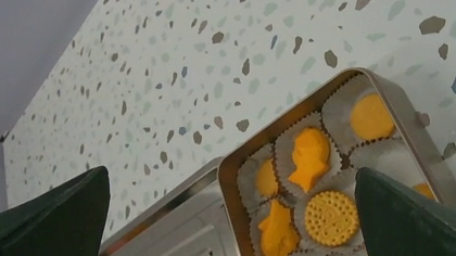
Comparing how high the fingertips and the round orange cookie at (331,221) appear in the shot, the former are higher.
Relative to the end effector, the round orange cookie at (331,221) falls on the right.
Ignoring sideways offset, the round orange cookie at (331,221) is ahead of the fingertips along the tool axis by 0.093 m.
